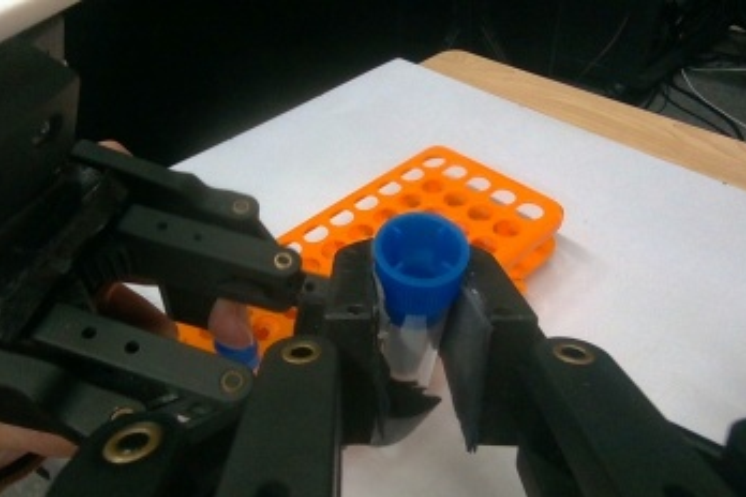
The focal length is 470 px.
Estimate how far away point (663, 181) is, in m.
0.376
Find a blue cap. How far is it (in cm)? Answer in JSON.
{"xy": [423, 251], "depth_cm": 9.7}
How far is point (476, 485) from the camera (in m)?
0.240
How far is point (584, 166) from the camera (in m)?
0.404
